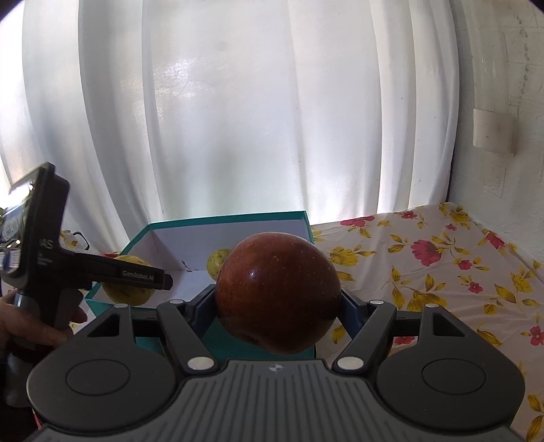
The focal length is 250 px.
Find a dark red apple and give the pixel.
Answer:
(277, 292)

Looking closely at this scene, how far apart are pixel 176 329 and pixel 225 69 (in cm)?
46.8

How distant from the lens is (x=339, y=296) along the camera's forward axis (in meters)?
0.11

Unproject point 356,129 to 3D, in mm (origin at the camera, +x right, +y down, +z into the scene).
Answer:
(166, -206, 477)

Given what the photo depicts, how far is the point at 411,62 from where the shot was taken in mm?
399

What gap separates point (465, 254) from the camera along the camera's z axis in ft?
1.34

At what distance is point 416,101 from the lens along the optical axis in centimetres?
45.7

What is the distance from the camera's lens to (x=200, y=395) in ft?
0.14

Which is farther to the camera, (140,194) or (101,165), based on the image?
(140,194)

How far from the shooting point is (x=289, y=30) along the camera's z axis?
14.54 inches

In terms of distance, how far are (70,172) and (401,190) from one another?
80.6 centimetres

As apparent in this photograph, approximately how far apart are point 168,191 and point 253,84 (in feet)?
0.90

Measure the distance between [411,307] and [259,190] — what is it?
374 millimetres

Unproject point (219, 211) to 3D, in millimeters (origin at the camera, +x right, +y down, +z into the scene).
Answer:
(-124, -37, 550)

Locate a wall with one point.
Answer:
(504, 101)

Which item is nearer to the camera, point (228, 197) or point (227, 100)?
point (227, 100)

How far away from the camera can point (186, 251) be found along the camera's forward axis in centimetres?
45.3

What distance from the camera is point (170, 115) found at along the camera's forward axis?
1.384ft

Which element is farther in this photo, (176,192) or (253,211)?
(253,211)
